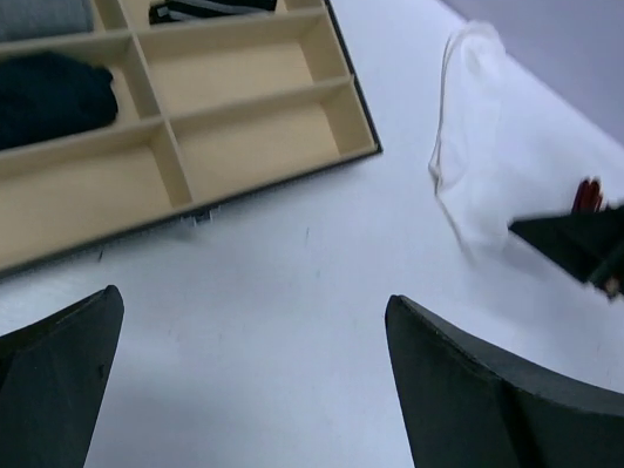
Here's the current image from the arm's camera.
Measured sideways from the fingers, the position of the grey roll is 5.6 inches left.
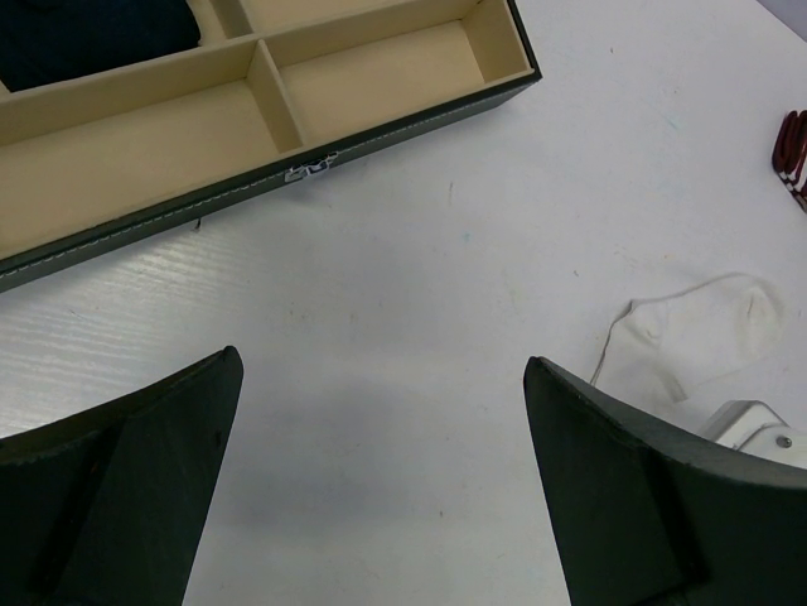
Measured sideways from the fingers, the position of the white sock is 9.7 inches right.
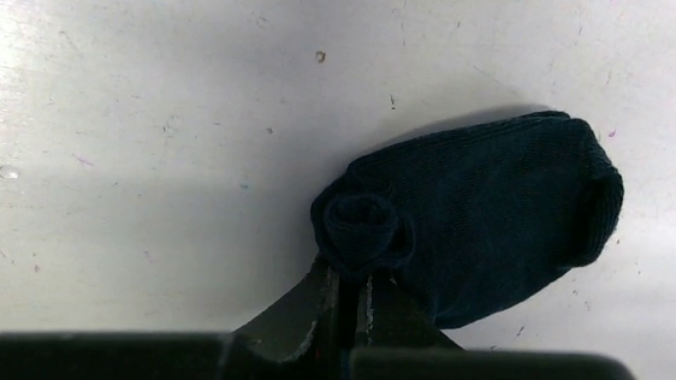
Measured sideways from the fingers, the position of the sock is 1.5 inches right.
